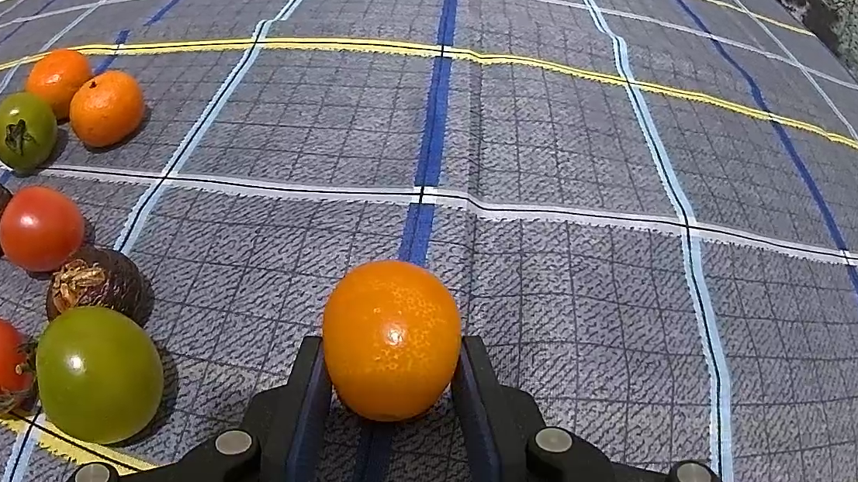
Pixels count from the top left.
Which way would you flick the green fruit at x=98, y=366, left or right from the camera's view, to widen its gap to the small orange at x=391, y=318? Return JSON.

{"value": "left"}

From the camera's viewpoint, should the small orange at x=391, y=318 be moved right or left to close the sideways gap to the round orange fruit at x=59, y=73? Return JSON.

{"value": "left"}

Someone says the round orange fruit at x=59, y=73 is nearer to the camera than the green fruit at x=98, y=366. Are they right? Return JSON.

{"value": "no"}

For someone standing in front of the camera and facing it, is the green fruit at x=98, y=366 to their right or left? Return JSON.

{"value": "right"}

